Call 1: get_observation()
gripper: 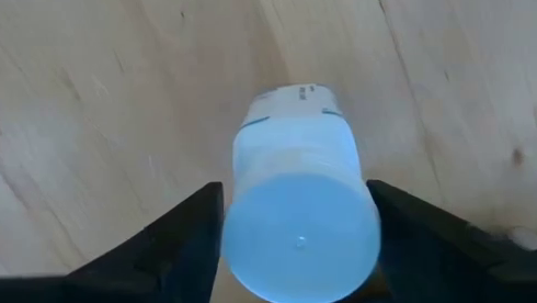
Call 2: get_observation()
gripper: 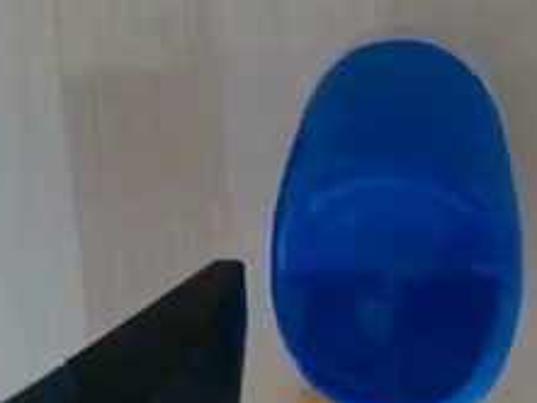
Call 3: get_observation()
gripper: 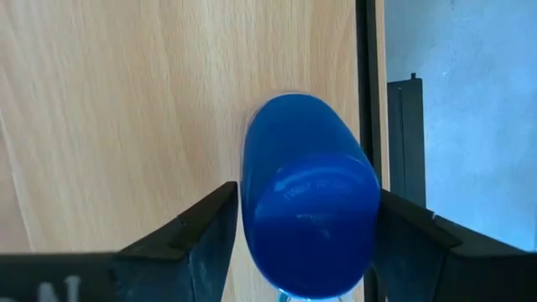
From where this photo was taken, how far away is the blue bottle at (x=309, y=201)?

0.075 m

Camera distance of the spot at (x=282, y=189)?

0.073 m

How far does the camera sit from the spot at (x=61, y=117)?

0.130 m

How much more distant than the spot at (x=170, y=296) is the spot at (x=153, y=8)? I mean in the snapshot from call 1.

0.079 m

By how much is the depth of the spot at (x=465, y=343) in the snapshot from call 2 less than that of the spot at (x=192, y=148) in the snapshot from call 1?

0.053 m

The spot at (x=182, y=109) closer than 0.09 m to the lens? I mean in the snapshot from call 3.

no

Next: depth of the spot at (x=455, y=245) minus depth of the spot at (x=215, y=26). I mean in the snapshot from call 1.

-0.074 m

